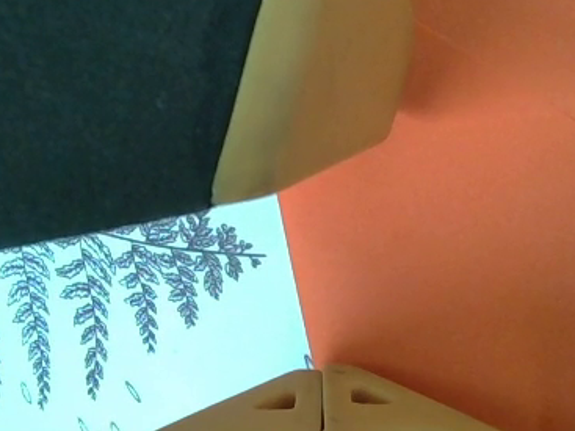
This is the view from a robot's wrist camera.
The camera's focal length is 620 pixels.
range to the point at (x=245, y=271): 10.5 cm
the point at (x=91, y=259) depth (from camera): 12.6 cm
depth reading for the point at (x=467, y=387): 8.4 cm
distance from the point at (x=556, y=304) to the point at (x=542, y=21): 3.5 cm
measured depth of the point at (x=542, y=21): 7.4 cm
